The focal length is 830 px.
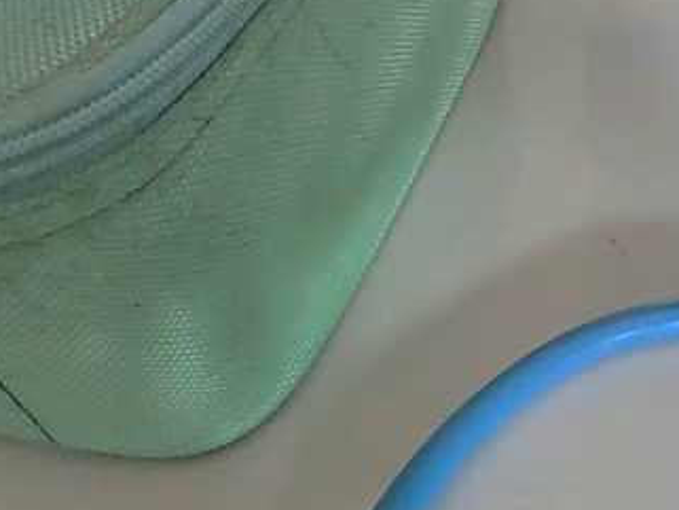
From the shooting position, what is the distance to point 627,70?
0.25 m

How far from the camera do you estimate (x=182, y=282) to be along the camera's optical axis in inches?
6.18

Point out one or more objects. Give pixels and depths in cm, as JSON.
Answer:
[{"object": "mint-green zip case", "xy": [104, 92], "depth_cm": 13.0}]

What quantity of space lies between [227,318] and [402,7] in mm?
91

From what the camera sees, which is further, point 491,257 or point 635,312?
point 491,257

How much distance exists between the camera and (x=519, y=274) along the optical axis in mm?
203

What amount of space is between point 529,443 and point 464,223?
69 mm

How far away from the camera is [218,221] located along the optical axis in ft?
0.52

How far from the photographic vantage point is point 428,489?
163mm

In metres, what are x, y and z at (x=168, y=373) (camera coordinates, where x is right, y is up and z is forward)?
(-0.033, -0.023, 0.165)

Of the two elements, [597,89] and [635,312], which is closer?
[635,312]

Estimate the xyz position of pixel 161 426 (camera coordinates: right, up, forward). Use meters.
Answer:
(-0.036, -0.035, 0.174)

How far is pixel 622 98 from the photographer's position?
0.785ft

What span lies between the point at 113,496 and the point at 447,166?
0.12 metres

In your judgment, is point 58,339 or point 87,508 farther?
point 87,508

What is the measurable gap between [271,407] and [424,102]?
0.09 m

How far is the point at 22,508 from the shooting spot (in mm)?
191

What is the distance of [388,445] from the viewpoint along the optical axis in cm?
17.8
